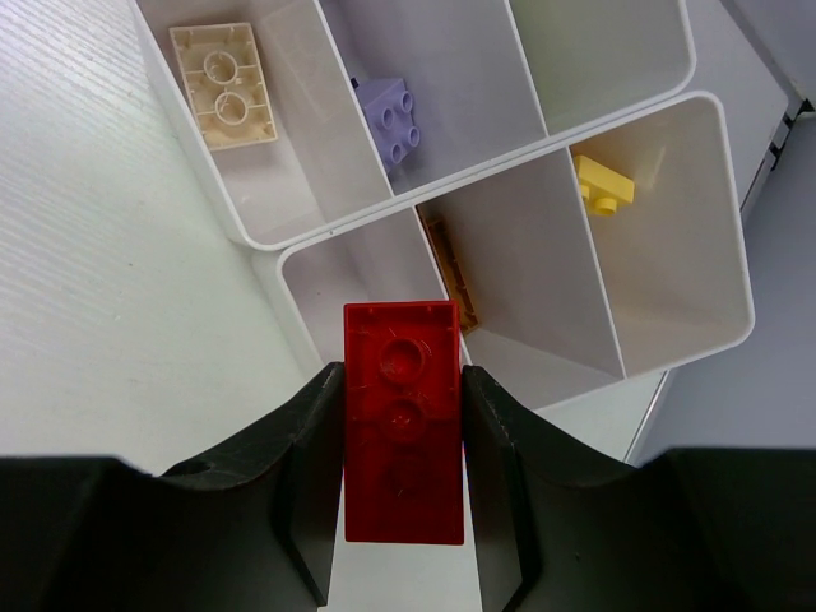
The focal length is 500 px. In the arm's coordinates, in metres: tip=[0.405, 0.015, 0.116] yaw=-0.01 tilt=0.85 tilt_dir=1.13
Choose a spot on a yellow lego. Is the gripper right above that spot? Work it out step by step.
Yellow lego: at (607, 190)
Going straight down, the gripper lands at: (403, 374)
Offset right in the image ≈ 0.095 m
Offset up in the image ≈ 0.060 m
Image right, in the arm's axes = (cos(yaw), sin(yaw)) = (cos(-0.01), sin(-0.01)) = (1.000, -0.010)
Image up, in the arm's axes = (-sin(yaw), cos(yaw)) = (0.010, 1.000)
Move = offset right × image right + offset up × image up = 0.095 × (1.000, -0.010) + 0.060 × (0.010, 1.000) = (0.096, 0.059) m
Target = tip + move = (0.405, 0.015) + (0.096, 0.059) = (0.501, 0.074) m
Length of the move = √(0.096² + 0.059²) = 0.113 m
Lined up (within 0.02 m)? 0.113 ≥ 0.02, so no
